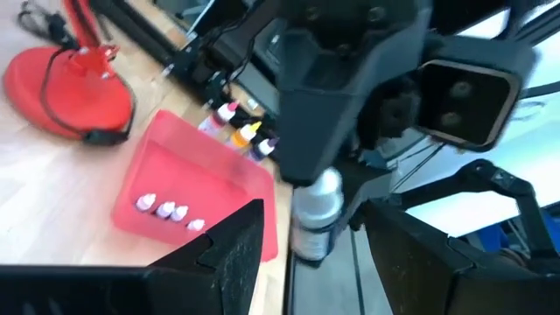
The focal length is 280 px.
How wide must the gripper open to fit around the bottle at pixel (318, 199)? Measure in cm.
1.7 centimetres
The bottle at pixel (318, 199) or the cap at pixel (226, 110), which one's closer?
the bottle
